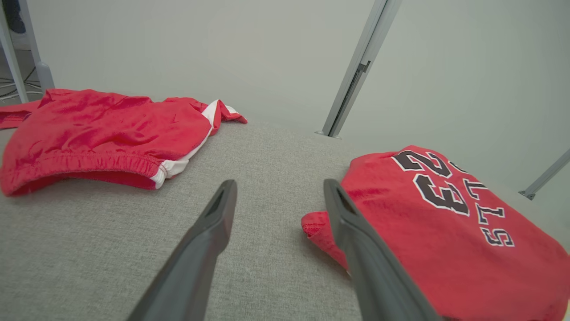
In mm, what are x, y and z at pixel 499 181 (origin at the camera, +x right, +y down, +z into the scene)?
(978, 47, 954)

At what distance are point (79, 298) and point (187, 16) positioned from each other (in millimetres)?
734

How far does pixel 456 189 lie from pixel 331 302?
0.201 meters

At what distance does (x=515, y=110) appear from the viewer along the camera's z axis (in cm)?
76.3

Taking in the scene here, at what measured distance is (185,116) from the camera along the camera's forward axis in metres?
0.313

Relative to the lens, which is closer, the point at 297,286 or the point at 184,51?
the point at 297,286

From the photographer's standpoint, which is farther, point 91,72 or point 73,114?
point 91,72

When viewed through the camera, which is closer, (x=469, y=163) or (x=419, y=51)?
(x=419, y=51)

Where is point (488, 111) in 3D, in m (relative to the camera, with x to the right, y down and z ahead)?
(0.748, -0.219, 0.770)

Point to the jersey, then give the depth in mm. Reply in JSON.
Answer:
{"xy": [423, 231], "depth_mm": 202}

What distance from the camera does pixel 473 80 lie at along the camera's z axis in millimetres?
709

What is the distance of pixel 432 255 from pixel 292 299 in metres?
0.133

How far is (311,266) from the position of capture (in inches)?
7.63

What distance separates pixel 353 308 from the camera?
17.3 cm

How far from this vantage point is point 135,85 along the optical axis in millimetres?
731

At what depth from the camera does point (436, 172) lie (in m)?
0.256

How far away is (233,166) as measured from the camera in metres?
0.277

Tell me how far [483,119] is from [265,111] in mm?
815
